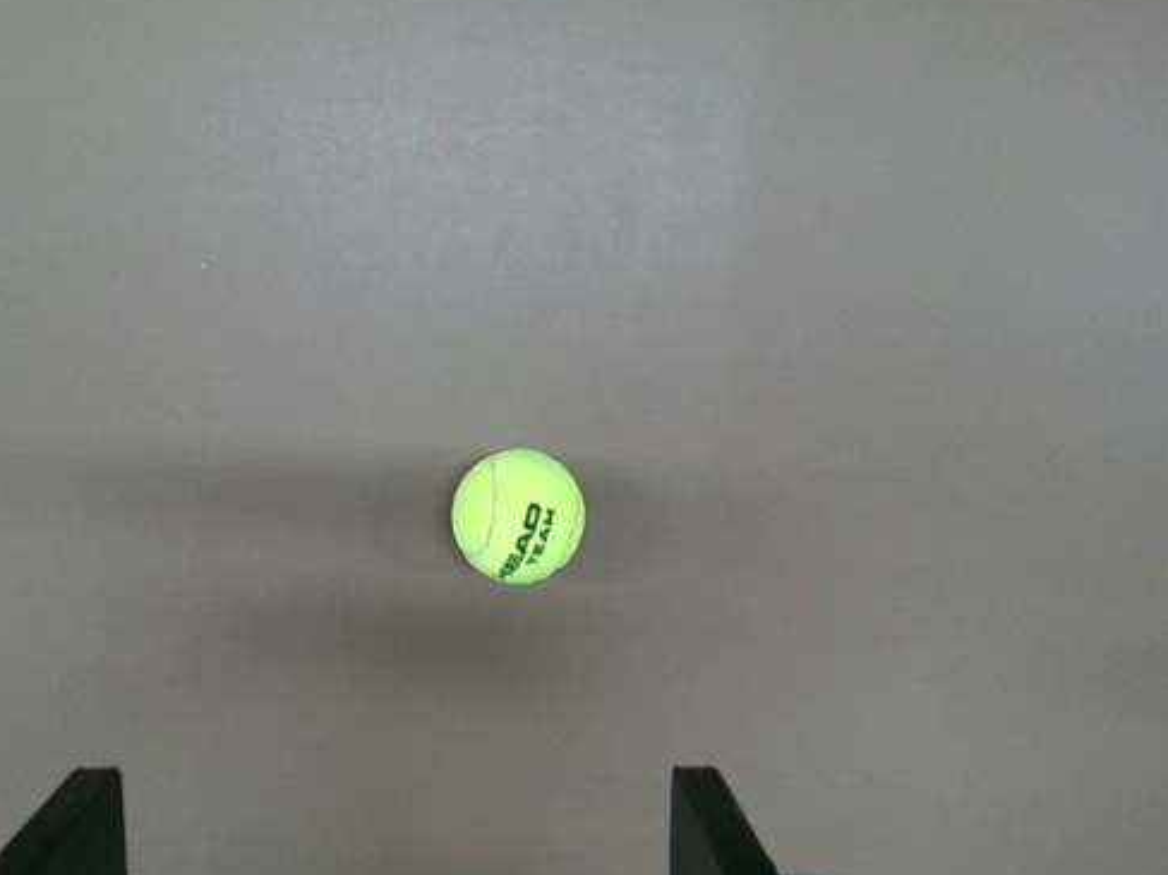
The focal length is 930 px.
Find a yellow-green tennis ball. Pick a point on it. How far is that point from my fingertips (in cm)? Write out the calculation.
Where the fingertips would meet: at (400, 786), depth: about 16.4 cm
Yellow-green tennis ball: at (516, 509), depth: about 47.0 cm
Forward = object depth - fingertip depth = 47.0 - 16.4 = 30.6 cm
Right of the fingertips: about 4.0 cm
Down from the fingertips: about -2.5 cm
Straight-line distance = sqrt(forward^2 + right^2 + down^2) = sqrt(30.6^2 + 4.0^2 + (-2.5)^2) = 31.0 cm
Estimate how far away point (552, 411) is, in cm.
50.8
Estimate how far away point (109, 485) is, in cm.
51.0
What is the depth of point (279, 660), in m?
0.527
